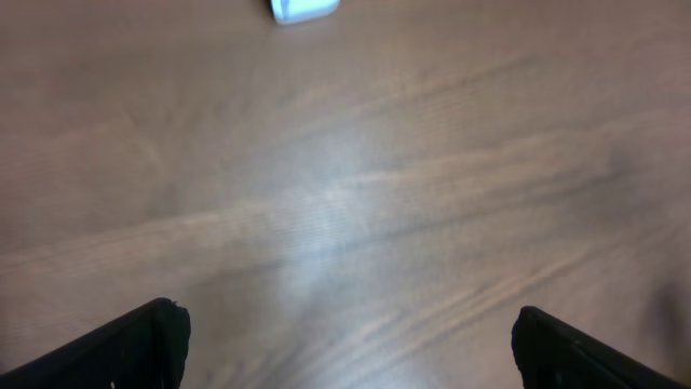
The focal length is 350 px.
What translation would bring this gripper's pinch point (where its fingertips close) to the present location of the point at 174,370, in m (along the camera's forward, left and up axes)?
(-0.001, 0.046, -0.014)

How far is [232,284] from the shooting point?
374mm

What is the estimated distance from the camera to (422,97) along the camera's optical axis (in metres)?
0.456

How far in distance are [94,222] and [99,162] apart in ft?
0.211

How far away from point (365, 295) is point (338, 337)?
54 millimetres

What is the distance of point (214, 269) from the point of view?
0.373 m

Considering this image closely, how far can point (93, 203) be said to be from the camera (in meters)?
0.365

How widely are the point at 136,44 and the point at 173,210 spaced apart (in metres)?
0.202

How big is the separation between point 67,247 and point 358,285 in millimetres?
305

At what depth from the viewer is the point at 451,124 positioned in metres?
0.456

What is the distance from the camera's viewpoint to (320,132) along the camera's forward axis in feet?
1.387

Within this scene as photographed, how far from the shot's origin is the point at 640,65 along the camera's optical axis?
1.750 ft

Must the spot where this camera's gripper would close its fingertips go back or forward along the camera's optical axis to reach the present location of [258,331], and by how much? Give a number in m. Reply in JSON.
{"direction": "forward", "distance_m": 0.275}

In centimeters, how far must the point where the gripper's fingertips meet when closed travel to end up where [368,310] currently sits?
31.5

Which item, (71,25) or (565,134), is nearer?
(71,25)

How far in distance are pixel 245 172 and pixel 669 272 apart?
574 mm

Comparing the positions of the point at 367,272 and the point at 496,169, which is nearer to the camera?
the point at 367,272

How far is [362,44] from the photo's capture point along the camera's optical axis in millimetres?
456

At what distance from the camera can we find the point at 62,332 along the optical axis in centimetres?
33.9

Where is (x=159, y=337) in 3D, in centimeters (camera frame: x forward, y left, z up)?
(8.7, 4.7, -3.5)

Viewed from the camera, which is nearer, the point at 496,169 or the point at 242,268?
the point at 242,268

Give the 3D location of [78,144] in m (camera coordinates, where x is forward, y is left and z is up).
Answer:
(0.374, 0.289, 0.055)

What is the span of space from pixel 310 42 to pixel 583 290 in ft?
1.543

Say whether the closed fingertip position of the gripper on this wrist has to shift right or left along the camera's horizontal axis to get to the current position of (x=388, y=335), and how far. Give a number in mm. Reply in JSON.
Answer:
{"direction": "right", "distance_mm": 47}

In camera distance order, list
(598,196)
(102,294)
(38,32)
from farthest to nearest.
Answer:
(598,196) > (38,32) > (102,294)

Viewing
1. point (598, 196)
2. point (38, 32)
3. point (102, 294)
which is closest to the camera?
point (102, 294)

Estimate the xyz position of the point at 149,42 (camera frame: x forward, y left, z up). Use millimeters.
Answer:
(408, 232, 180)
